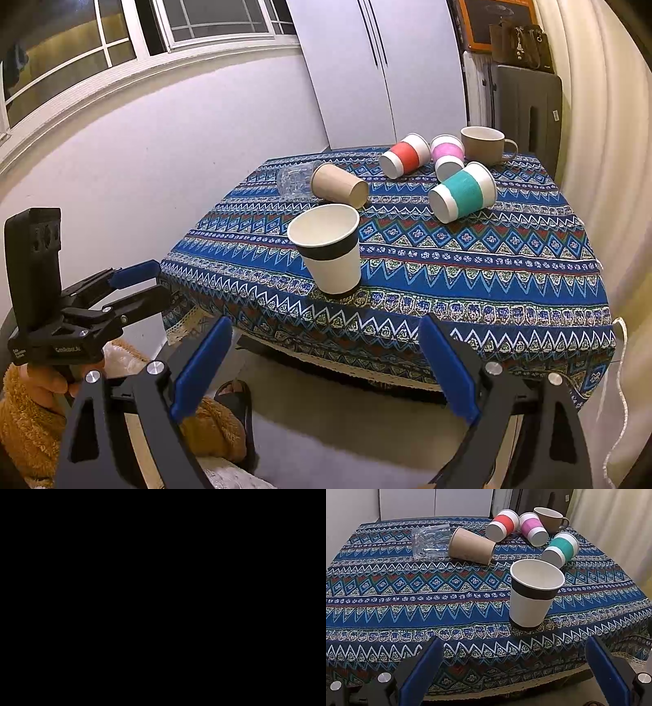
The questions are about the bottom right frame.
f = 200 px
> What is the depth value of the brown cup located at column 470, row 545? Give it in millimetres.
375 millimetres
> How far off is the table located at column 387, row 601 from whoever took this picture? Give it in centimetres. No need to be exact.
28 centimetres
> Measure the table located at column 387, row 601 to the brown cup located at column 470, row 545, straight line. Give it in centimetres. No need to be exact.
19 centimetres
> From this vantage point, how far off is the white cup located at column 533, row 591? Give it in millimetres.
238 millimetres
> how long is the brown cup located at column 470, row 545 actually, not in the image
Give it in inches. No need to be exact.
3 inches
